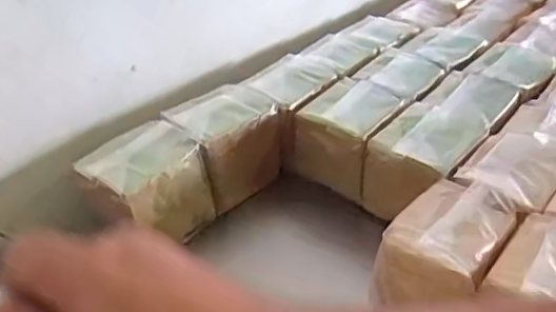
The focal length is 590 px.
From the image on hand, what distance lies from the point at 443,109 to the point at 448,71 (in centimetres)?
13.9

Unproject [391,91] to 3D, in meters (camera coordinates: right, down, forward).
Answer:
(0.161, -0.092, 0.834)

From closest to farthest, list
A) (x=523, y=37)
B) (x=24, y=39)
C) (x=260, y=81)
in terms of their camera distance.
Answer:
(x=24, y=39)
(x=260, y=81)
(x=523, y=37)

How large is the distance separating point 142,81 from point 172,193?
126.5 centimetres

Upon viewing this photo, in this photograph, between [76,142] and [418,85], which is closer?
[76,142]

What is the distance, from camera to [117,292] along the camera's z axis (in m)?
0.225

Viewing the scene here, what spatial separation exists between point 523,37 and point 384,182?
1.523ft

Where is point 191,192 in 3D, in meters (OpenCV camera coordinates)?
(-0.108, 0.045, 0.731)

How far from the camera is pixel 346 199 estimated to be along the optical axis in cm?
80.5

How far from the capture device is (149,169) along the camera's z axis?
69.3 cm

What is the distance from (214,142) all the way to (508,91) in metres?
0.431

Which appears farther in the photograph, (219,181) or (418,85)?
(418,85)

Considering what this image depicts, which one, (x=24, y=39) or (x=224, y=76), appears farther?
(x=224, y=76)

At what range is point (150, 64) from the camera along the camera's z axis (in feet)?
6.151

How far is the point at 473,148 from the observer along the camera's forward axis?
72.9 cm

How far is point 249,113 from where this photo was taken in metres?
0.786

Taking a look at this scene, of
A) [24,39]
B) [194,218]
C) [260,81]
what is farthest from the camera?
[260,81]

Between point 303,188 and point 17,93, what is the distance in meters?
0.385

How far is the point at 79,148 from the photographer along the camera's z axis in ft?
2.533

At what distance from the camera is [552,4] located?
1.126m

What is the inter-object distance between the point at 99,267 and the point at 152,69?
1.716m

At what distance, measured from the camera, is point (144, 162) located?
2.299 ft

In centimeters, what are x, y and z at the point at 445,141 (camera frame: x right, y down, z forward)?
(21.1, -1.8, 73.6)
